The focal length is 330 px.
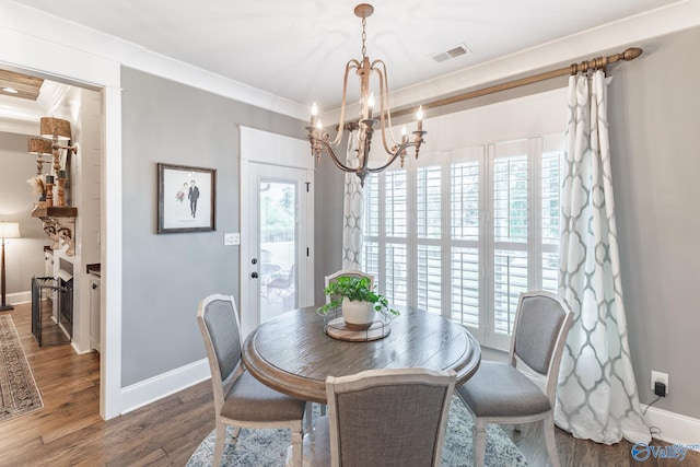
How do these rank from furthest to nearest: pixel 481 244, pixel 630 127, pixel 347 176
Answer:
pixel 347 176, pixel 481 244, pixel 630 127

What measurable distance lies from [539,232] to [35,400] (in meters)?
4.02

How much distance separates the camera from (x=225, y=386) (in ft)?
5.96

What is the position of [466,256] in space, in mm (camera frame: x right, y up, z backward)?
(987, -195, -2822)

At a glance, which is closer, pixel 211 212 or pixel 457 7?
pixel 457 7

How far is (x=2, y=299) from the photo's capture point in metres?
4.85

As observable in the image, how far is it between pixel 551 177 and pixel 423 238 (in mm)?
1123

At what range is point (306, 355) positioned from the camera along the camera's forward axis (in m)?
1.57

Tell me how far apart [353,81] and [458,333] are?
2262 millimetres

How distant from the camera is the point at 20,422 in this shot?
2260mm

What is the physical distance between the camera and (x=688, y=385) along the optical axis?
2.01 metres

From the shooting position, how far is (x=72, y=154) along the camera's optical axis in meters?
3.79

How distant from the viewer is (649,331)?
2123 mm

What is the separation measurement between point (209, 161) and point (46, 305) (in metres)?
4.31

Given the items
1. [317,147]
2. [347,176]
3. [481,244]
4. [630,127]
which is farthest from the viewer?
[347,176]

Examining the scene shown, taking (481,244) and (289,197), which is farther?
(289,197)

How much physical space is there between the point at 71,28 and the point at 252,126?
4.60 feet

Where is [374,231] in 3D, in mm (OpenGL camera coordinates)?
(259, 23, -3498)

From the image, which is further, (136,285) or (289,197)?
(289,197)

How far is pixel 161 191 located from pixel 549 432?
2.98m

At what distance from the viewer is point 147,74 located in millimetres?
2521

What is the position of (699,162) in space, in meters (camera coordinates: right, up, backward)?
(2.06, 0.42, -1.96)

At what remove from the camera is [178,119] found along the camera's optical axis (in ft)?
8.89
